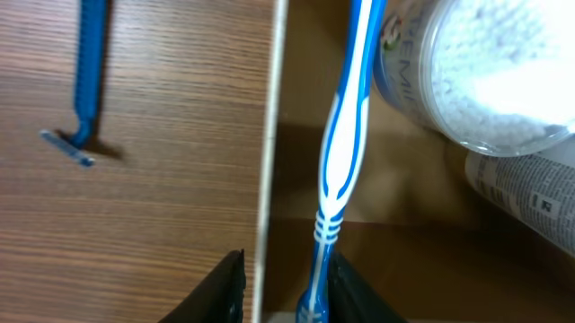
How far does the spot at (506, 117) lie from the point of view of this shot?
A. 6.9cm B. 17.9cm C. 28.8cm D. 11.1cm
D
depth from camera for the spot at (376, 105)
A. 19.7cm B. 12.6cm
A
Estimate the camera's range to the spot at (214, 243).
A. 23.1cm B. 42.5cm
A
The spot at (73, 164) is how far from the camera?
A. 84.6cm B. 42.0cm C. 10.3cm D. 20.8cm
D
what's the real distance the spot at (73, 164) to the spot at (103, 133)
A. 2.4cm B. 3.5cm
B
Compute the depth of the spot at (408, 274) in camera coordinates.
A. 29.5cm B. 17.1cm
B
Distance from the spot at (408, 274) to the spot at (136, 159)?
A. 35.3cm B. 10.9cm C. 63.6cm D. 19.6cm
D
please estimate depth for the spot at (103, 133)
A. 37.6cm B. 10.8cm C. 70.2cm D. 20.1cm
D
